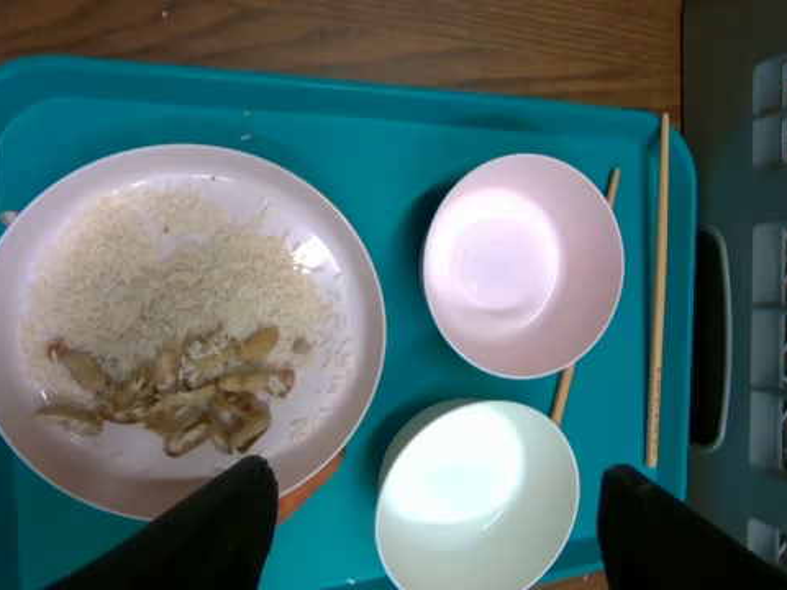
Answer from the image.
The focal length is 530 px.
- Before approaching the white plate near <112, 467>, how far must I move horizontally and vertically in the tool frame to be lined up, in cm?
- 16.4 cm left / 12.2 cm down
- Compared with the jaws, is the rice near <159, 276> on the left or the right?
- left
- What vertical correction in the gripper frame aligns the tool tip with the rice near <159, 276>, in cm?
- 3.4 cm down
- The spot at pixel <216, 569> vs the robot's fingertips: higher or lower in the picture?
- lower
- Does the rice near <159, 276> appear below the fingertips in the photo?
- no
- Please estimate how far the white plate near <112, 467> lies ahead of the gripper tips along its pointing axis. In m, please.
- around 0.129 m
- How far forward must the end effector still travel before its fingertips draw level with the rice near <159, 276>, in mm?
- around 170 mm
